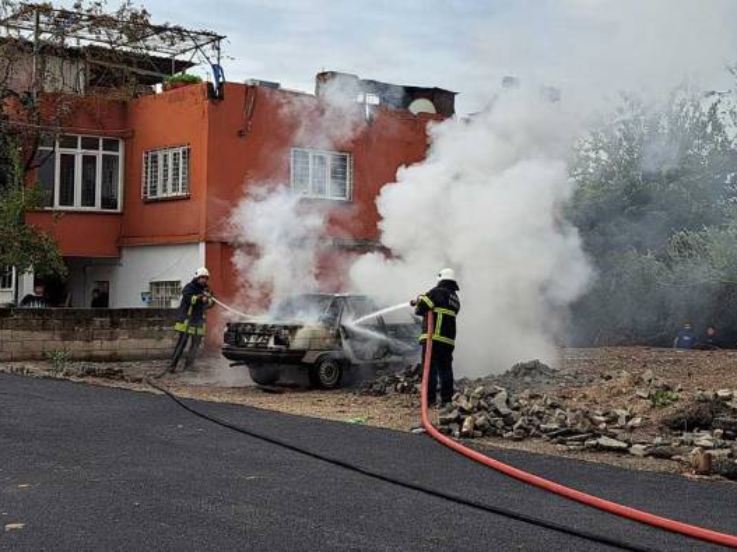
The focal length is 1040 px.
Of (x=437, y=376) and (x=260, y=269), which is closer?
(x=437, y=376)

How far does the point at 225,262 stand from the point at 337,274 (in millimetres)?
2968

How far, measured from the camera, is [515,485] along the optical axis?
329 inches

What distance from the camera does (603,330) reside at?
2707cm

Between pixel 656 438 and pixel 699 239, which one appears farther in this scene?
pixel 699 239

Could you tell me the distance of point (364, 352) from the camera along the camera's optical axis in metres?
16.6

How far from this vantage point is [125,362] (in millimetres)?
21681

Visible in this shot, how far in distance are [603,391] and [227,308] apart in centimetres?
891

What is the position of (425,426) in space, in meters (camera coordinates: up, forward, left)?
(-1.66, 11.50, -0.63)

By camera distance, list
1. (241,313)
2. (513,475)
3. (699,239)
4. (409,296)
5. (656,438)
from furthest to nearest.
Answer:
1. (699,239)
2. (241,313)
3. (409,296)
4. (656,438)
5. (513,475)

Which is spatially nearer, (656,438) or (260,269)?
(656,438)

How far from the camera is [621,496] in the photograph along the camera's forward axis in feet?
26.0

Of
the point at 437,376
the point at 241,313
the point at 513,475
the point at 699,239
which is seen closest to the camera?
the point at 513,475

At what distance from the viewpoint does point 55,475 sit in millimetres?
8206

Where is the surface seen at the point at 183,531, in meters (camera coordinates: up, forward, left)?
(-1.57, 6.41, 1.13)

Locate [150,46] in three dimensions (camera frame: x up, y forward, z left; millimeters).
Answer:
(6040, 27616, 5744)

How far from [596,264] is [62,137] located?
13.9 m

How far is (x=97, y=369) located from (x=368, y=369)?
5.36m

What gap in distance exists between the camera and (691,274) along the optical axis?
24470 millimetres

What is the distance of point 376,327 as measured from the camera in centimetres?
1675

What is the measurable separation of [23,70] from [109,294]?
6083 millimetres

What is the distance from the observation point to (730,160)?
26.5 meters

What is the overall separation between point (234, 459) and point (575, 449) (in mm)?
3676
